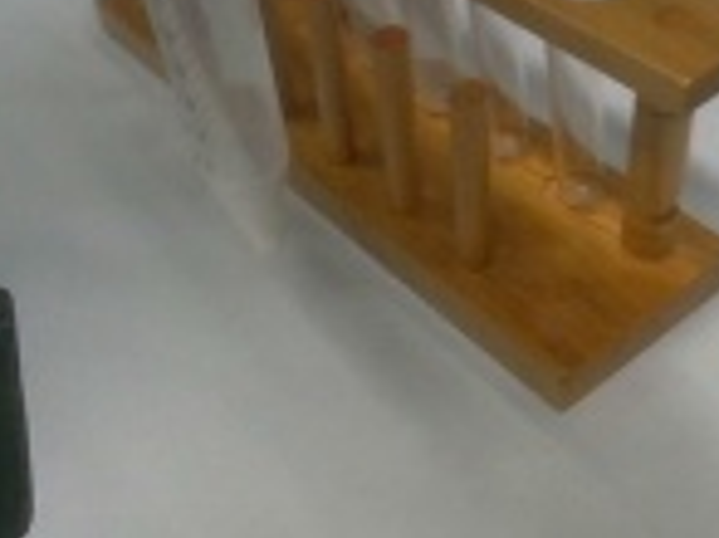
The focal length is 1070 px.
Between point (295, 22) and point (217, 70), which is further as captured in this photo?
point (295, 22)

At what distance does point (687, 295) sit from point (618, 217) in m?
0.030

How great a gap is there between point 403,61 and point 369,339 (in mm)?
75

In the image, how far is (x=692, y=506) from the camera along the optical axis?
24.6cm

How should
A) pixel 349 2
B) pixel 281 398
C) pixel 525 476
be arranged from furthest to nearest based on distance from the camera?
pixel 349 2
pixel 281 398
pixel 525 476

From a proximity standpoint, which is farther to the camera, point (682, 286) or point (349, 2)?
point (349, 2)

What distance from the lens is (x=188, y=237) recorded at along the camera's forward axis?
1.071 feet

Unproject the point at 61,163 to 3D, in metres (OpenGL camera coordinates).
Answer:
(-0.098, 0.035, -0.357)

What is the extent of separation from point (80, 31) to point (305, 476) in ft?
0.740

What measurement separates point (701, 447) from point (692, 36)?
0.325 ft

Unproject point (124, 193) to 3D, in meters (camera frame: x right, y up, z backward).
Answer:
(-0.074, 0.024, -0.344)

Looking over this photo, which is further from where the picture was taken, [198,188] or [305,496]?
[198,188]

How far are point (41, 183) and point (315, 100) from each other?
93mm

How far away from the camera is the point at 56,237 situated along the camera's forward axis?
332 millimetres

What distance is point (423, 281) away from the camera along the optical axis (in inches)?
11.53

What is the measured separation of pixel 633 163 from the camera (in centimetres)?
26.3

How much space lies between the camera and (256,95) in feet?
0.564

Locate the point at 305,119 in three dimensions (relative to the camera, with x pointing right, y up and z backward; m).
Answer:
(-0.016, 0.047, -0.335)

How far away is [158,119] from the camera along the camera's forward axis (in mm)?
369

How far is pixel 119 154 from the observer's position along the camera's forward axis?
1.172ft

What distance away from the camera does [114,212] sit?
1.108 ft

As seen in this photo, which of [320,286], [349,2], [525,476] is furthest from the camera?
[349,2]

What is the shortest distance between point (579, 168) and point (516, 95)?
0.031 meters
